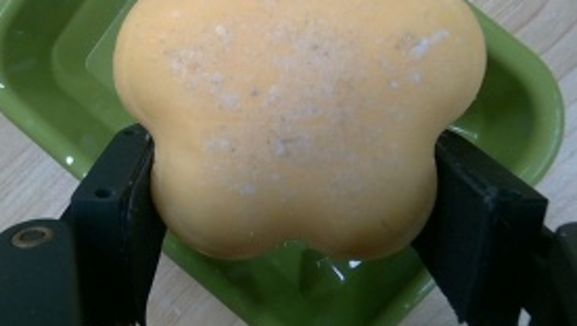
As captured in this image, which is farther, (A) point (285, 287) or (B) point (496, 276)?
(A) point (285, 287)

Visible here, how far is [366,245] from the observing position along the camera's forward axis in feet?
0.263

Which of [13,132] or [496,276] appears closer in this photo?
[496,276]

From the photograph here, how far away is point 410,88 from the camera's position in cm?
7.3

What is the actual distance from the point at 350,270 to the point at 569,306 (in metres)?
0.071

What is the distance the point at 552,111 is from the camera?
10.7 cm

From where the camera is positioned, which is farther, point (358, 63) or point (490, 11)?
point (490, 11)

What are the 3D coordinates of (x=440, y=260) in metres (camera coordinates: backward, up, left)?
(-0.087, -0.018, -0.027)

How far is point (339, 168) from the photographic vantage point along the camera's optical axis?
0.074m

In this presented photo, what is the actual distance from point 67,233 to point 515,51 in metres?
0.098

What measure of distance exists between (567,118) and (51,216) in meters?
0.167

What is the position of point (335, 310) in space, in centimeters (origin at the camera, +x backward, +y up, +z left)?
(-12.5, -3.9, -1.2)

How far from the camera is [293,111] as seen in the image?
0.071 meters

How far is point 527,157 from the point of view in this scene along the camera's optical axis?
109 mm

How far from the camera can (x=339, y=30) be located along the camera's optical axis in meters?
0.071

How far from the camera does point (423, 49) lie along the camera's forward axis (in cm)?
7.2

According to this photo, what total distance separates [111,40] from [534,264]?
112mm

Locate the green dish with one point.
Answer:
[55,55]
